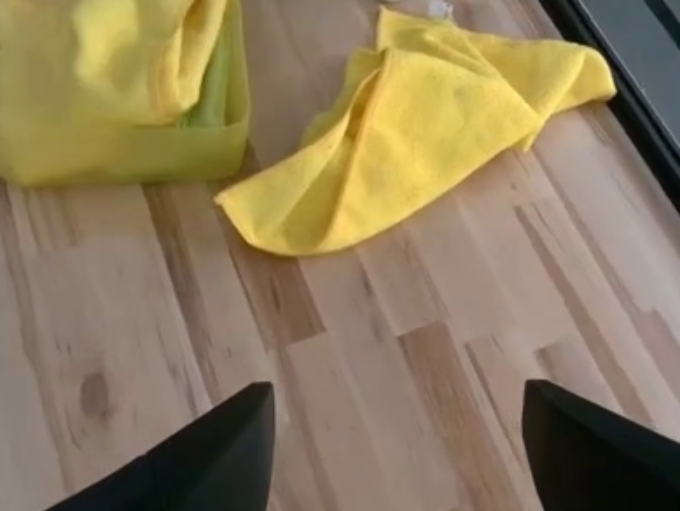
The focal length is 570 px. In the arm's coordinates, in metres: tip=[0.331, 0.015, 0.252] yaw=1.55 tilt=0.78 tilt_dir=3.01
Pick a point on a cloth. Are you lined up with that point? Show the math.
Cloth: pixel (451, 95)
Going straight down, the gripper lands at: (318, 508)
Error right in the image ≈ 0.090 m
Error up in the image ≈ 0.294 m
Image right, in the arm's axes = (cos(yaw), sin(yaw)) = (cos(1.55), sin(1.55)) = (0.021, 1.000)
Image up, in the arm's axes = (-sin(yaw), cos(yaw)) = (-1.000, 0.021)
Move = error right × image right + error up × image up = 0.090 × (0.021, 1.000) + 0.294 × (-1.000, 0.021) = (-0.292, 0.096) m
Target = tip + move = (0.331, 0.015) + (-0.292, 0.096) = (0.039, 0.111) m
Distance to move = √((-0.292)² + 0.096²) = 0.307 m
Lined up (within 0.02 m)? 0.307 ≥ 0.02, so no
